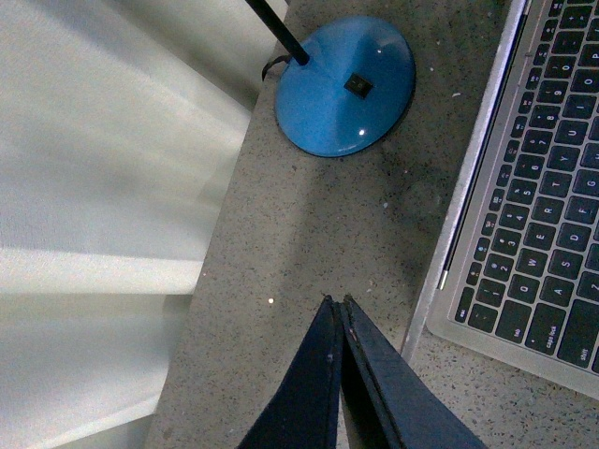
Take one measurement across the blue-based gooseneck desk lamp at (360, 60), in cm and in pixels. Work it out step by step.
Actual span: about 12.6 cm
Endpoints: (279, 82), (408, 48)
Span in the image = sqrt((408 - 279)^2 + (82 - 48)^2) = 133 px
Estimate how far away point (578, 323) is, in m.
0.235
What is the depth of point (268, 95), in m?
0.403
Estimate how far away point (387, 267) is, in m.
0.308
